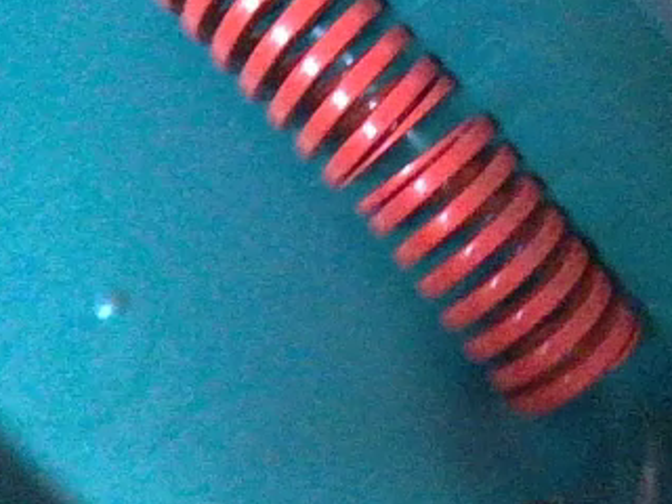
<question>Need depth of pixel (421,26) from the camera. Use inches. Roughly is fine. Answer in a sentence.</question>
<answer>I'd say 6 in.</answer>
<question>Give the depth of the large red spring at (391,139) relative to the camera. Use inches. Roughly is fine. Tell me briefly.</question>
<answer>6 in or so.</answer>
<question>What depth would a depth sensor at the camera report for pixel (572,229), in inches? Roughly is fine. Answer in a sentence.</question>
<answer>It's roughly 6 in from the lens.</answer>
